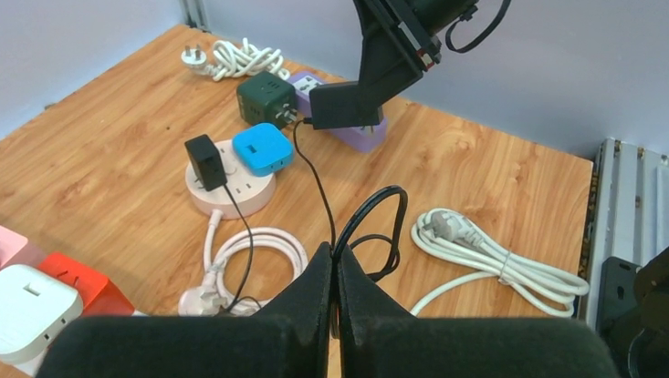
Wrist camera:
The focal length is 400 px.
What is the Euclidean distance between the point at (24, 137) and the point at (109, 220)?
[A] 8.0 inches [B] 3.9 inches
A
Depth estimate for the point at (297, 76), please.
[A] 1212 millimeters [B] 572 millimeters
B
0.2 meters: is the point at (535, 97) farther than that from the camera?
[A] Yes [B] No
A
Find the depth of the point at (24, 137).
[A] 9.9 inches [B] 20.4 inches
B
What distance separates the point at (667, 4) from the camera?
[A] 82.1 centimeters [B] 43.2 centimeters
B
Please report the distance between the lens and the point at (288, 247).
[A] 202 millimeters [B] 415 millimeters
B
